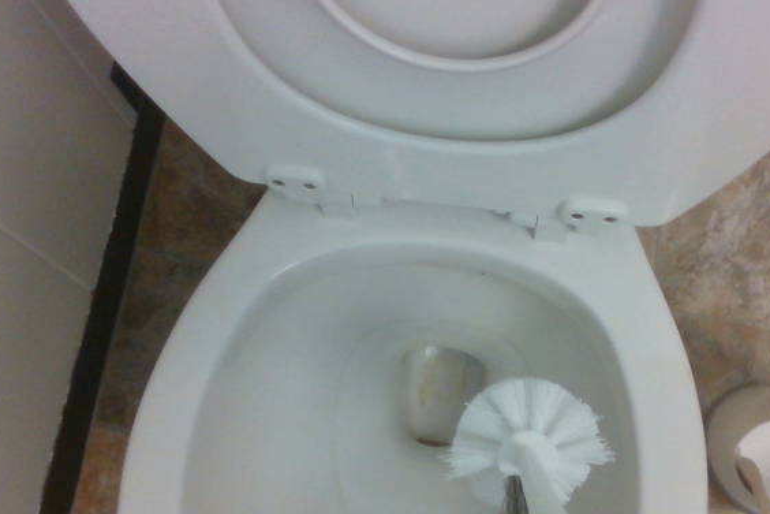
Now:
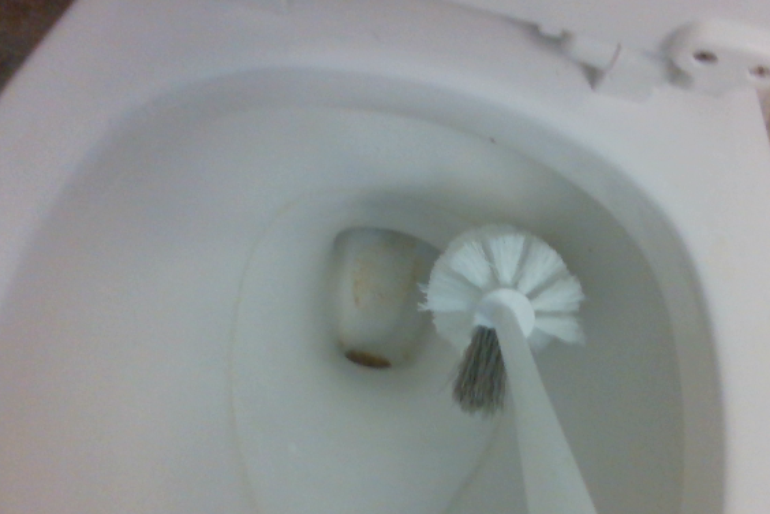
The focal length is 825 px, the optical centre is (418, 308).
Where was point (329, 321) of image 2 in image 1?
[403, 417]
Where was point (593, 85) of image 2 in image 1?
[533, 236]
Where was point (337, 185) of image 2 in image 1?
[398, 316]
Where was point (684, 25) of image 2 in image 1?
[563, 202]
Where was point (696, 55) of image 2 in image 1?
[573, 215]
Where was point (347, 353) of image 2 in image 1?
[417, 439]
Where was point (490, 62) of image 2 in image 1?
[472, 230]
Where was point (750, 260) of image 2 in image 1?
[640, 327]
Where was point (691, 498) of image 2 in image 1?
[625, 478]
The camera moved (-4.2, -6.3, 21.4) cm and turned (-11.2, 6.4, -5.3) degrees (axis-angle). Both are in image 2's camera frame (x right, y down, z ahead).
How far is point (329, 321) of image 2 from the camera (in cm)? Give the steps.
Match in image 1: (403, 417)
Lens distortion: small
Without the rotation = (403, 417) rotated by (11.2, -6.4, 5.3) degrees = (308, 249)
Shift in y = 249 - 321 = -72 px
Pixels from centre = 249 - 308 = -59 px
Depth = (focal length * move down - pixels from centre * move ahead) / shift = (825 * (-6.3) - (-59) * 21.4) / (-72) = (-5197.5 - (-1262.6)) / (-72) = -3934.9 / (-72) = 54.7 cm
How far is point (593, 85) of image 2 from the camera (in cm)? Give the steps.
Match in image 1: (533, 236)
Lens distortion: small
Without the rotation = (533, 236) rotated by (11.2, -6.4, 5.3) degrees = (456, 77)
Shift in x = 456 - 593 = -137 px
Pixels from centre = 456 - 418 = 38 px
Depth = (focal length * move right - pixels from centre * move ahead) / shift = (825 * (-4.2) - 38 * 21.4) / (-137) = (-3465 - 813.2) / (-137) = -4278.2 / (-137) = 31.2 cm
